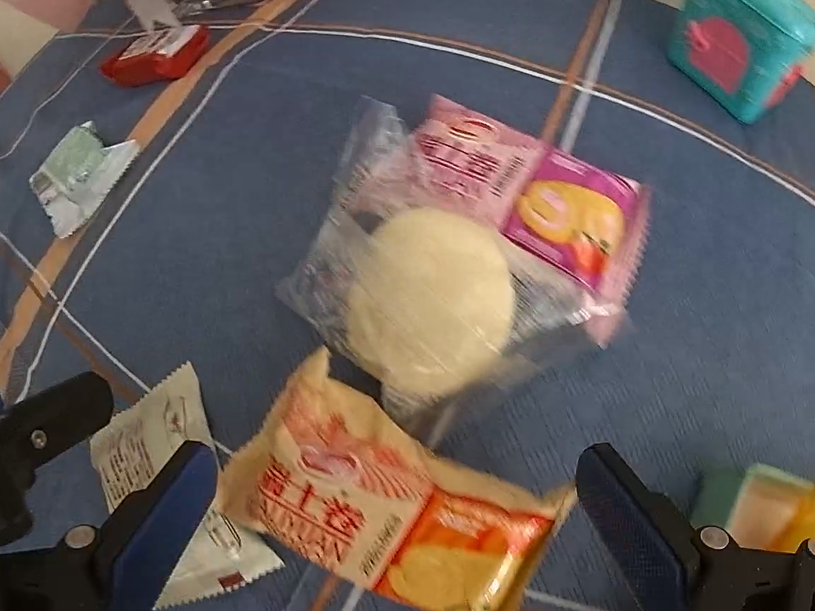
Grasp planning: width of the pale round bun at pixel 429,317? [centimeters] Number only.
4.5

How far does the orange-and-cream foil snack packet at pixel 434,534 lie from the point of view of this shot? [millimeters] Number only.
103

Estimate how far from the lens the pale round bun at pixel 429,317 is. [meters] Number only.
0.116

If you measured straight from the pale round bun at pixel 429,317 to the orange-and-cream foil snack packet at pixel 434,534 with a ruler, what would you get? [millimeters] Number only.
58

